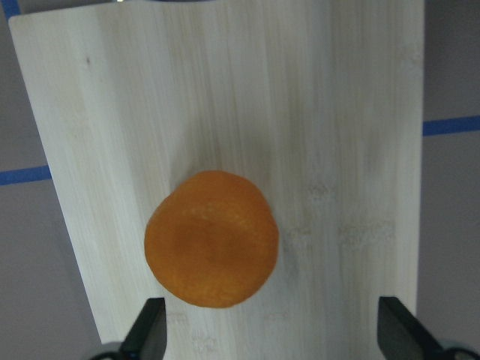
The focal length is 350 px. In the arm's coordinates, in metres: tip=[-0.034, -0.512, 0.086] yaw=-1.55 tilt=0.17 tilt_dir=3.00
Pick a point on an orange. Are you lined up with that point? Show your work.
Orange: pixel (212, 232)
Where the gripper would land: (267, 285)
Error right in the image: about -0.026 m
Error up in the image: about 0.030 m
Image right, in the arm's axes = (cos(yaw), sin(yaw)) = (cos(-1.55), sin(-1.55)) = (0.021, -1.000)
Image up, in the arm's axes = (-sin(yaw), cos(yaw)) = (1.000, 0.021)
Move = error right * image right + error up * image up = -0.026 * (0.021, -1.000) + 0.030 * (1.000, 0.021) = (0.029, 0.027) m
New position = tip + move = (-0.034, -0.512) + (0.029, 0.027) = (-0.005, -0.485) m
Length of the move = sqrt(0.029^2 + 0.027^2) = 0.040 m
Lined up (within 0.02 m)? 0.040 >= 0.02, so no
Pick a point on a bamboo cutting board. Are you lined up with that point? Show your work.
Bamboo cutting board: pixel (290, 95)
Where the gripper would land: (267, 285)
Error right in the image: about 0.017 m
Error up in the image: about 0.091 m
Image right, in the arm's axes = (cos(yaw), sin(yaw)) = (cos(-1.55), sin(-1.55)) = (0.021, -1.000)
Image up, in the arm's axes = (-sin(yaw), cos(yaw)) = (1.000, 0.021)
Move = error right * image right + error up * image up = 0.017 * (0.021, -1.000) + 0.091 * (1.000, 0.021) = (0.091, -0.015) m
New position = tip + move = (-0.034, -0.512) + (0.091, -0.015) = (0.057, -0.527) m
Length of the move = sqrt(0.091^2 + (-0.015)^2) = 0.092 m
Lined up (within 0.02 m)? 0.092 >= 0.02, so no
